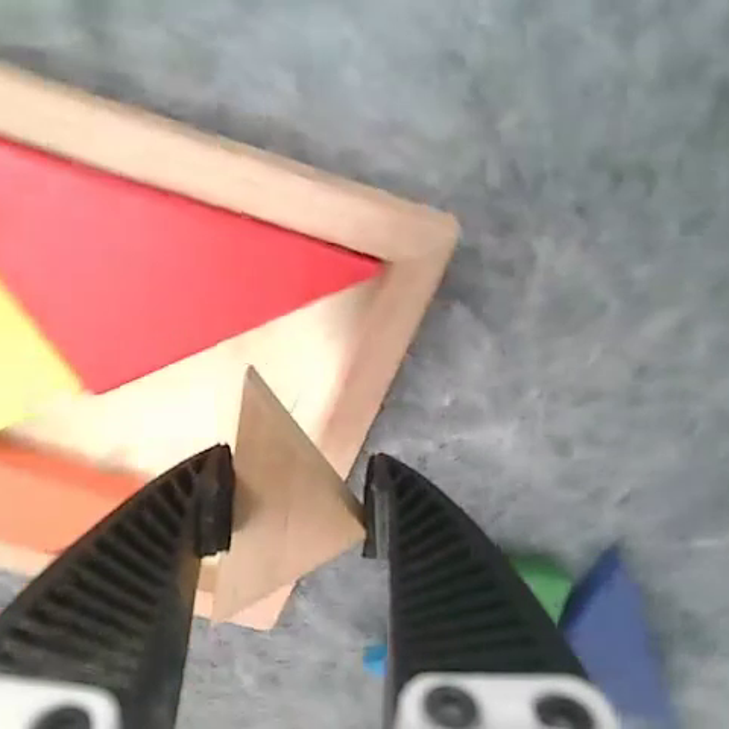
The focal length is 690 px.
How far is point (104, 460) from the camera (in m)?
0.17
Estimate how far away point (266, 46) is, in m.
0.12
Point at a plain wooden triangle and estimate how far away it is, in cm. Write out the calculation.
Pixel: (277, 511)
Edges: (236, 494), (362, 522)
Apparent span = √((362 − 236)² + (522 − 494)²) = 129 px
Actual span ≈ 2.4 cm
Distance from the camera = focal length × actual span ÷ apparent span = 690 × 2.4 ÷ 129 = 12.8 cm
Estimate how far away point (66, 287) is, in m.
0.14
